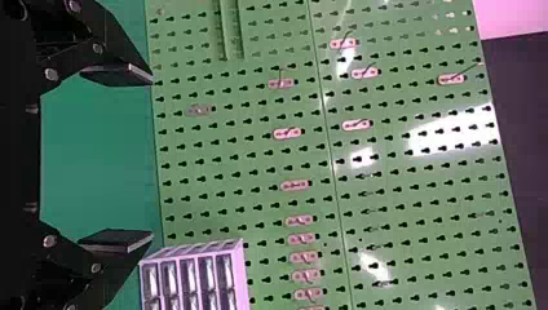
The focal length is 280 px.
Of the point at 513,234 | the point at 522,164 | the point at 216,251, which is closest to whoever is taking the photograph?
the point at 216,251

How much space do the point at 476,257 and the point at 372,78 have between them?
22.94 inches

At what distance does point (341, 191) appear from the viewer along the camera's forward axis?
2.592ft

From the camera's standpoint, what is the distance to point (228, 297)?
61.8 cm

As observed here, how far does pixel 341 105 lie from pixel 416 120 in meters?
0.222

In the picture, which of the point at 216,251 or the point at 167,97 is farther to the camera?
the point at 167,97

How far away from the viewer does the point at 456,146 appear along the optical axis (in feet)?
2.658

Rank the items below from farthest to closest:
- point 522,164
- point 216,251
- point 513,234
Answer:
point 522,164
point 513,234
point 216,251

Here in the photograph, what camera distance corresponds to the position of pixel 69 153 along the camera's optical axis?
0.456 metres

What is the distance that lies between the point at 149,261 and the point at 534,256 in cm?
110.9

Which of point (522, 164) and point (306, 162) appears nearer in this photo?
point (306, 162)

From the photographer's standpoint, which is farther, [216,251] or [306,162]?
[306,162]

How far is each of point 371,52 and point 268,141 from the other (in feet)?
1.346

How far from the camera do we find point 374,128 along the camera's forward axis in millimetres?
808

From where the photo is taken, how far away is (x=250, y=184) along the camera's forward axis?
0.795m

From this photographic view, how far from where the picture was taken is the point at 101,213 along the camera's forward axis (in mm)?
520

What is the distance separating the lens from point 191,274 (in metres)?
0.618

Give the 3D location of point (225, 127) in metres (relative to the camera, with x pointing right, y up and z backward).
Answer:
(-0.139, 0.086, -0.813)

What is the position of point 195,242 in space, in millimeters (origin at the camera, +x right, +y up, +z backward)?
(-217, -239, -780)

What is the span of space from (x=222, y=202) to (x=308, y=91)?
406 mm

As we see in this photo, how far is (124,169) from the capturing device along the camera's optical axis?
2.035 ft

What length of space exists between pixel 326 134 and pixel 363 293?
17.82 inches

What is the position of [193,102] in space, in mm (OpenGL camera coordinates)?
(-236, 160, -822)
